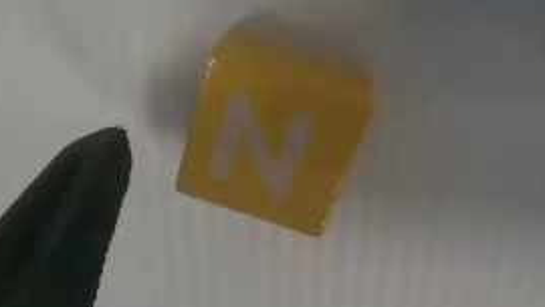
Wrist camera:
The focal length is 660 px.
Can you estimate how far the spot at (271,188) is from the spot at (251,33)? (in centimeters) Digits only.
2.9

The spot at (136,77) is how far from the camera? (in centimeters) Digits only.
13.2

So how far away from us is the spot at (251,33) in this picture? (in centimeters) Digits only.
12.4

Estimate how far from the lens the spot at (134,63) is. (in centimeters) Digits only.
13.1

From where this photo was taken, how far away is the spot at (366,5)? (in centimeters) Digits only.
11.9

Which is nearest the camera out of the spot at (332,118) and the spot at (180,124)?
spot at (332,118)

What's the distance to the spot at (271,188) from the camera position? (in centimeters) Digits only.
11.9

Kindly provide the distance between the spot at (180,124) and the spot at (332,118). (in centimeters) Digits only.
3.7

